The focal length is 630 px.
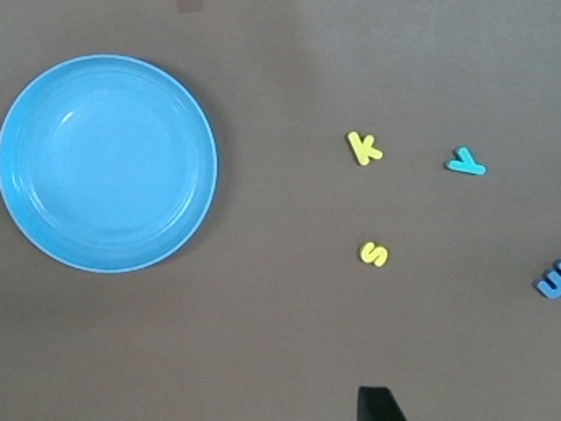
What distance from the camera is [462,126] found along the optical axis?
593mm

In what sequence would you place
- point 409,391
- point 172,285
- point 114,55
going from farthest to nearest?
1. point 409,391
2. point 172,285
3. point 114,55

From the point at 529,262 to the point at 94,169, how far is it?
16.63 inches

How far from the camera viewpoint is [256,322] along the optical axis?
61.1cm

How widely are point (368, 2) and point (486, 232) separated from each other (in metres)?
0.243

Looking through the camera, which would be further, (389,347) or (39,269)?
(389,347)

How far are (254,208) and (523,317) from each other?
28.2 centimetres

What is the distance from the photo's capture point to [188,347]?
61.0 cm

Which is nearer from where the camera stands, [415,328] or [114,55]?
[114,55]

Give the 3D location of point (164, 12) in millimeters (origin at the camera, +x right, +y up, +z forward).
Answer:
(-104, 179, 544)

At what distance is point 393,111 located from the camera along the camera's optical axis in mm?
584

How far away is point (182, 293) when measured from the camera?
598 millimetres

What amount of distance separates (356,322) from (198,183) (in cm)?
20.4

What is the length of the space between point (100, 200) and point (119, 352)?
153mm

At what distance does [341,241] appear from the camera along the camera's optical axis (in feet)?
1.981

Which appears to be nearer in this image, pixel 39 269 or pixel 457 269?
pixel 39 269

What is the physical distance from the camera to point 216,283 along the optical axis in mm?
600

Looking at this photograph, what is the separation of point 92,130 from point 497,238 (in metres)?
0.394

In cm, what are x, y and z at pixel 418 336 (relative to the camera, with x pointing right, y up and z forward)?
(13.2, -12.1, 63.0)

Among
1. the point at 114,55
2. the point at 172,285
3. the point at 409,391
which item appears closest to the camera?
the point at 114,55

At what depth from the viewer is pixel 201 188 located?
22.22 inches

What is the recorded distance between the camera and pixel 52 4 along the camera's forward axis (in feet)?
1.747

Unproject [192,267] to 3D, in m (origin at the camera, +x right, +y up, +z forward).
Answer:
(-0.085, -0.054, 0.594)
